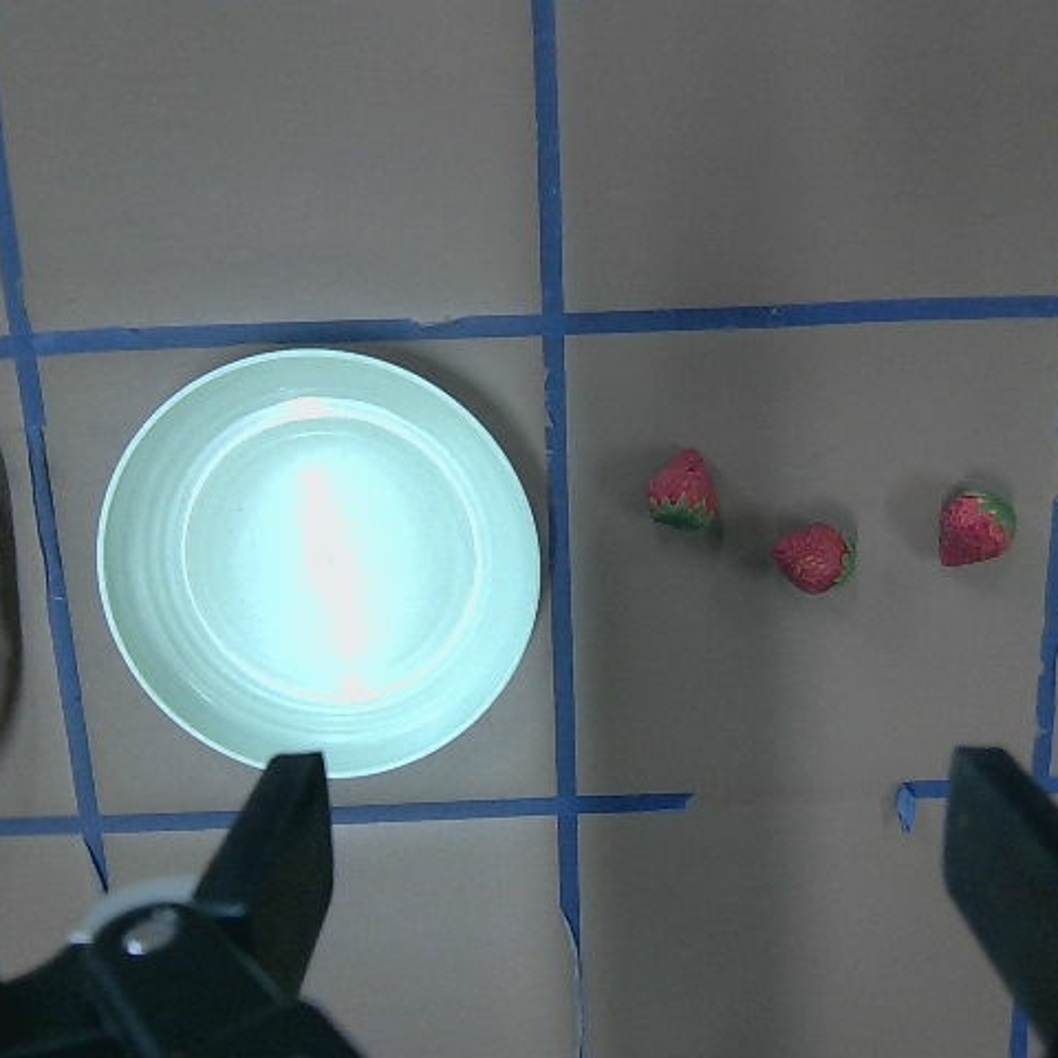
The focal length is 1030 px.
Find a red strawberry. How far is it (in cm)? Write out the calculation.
Pixel: (977, 519)
Edges: (977, 492), (977, 560)
Size in pixels = 560 − 492 = 68 px
Actual size ≈ 3.1 cm
Distance = focal length × actual size ÷ size in pixels = 1030 × 3.1 ÷ 68 = 47.0 cm
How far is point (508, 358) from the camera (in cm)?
46.6
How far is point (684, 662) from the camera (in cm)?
49.9
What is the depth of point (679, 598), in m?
0.492
